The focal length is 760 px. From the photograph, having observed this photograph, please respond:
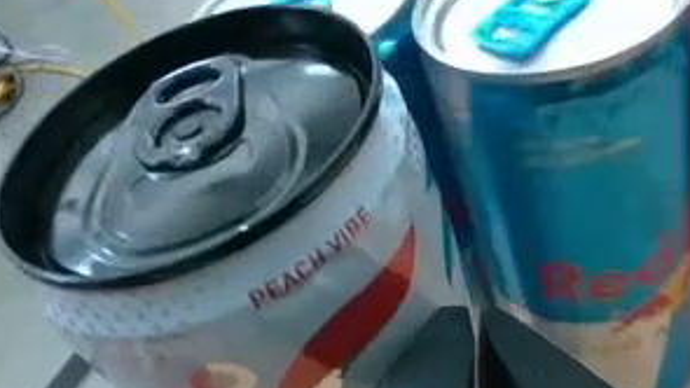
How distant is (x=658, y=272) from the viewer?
6.08 inches

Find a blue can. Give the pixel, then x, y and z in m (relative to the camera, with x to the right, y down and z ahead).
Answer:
(571, 181), at (0.042, -0.002, 0.136)

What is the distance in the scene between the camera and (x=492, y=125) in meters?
0.134

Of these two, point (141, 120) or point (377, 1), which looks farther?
point (377, 1)

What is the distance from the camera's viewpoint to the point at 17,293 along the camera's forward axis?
5.948 feet

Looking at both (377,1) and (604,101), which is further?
(377,1)

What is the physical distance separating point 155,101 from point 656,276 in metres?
0.106

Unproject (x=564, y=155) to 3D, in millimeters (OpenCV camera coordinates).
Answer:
(39, -7, 132)

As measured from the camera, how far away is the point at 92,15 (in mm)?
2809

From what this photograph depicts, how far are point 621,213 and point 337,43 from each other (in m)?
0.065

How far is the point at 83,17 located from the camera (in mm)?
2815

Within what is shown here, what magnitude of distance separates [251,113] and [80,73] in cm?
255.7

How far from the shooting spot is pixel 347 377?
0.105 m

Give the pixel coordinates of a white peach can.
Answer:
[235,225]

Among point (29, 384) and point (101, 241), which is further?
point (29, 384)

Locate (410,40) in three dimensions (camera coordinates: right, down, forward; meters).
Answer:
(0.013, -0.030, 0.146)

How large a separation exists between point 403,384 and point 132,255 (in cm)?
4.1

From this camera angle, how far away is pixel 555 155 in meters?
0.133

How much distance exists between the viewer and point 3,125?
2425 millimetres
